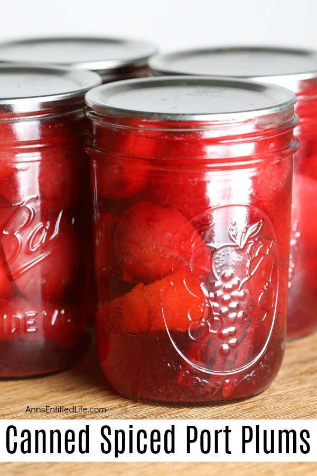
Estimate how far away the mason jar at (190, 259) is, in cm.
47.1
